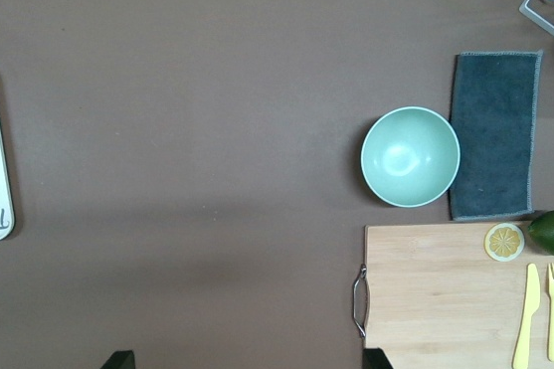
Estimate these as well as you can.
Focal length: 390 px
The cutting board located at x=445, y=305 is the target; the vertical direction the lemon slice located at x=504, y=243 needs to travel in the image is down.
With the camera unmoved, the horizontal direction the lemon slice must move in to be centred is left.
